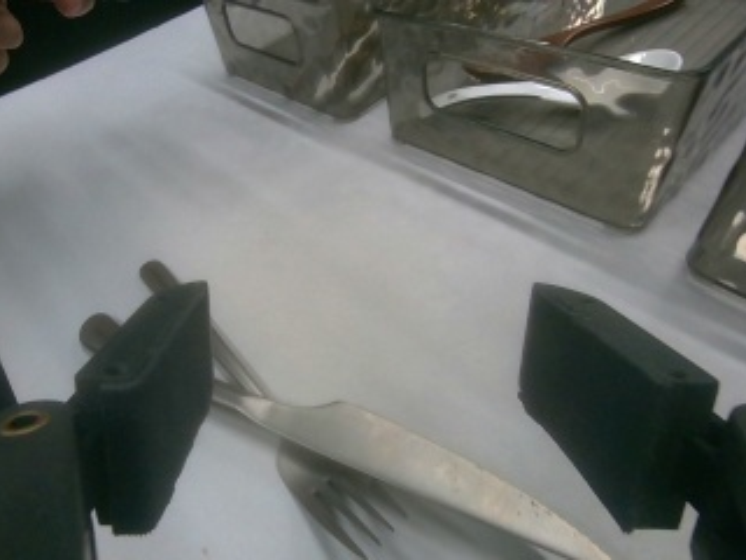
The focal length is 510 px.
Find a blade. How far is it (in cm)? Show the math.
Position in the image: (343, 432)
Edge pixels: (404, 488), (425, 438)
Size in the image = √((425 − 404)² + (488 − 438)²) = 54 px
Real size ≈ 1.7 cm
Distance = focal length × real size ÷ size in the image = 510 × 1.7 ÷ 54 = 16.1 cm
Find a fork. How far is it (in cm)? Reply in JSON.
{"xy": [327, 486], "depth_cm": 17.5}
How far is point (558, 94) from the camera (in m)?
0.277
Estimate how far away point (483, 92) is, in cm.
29.2
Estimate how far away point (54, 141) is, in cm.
38.7
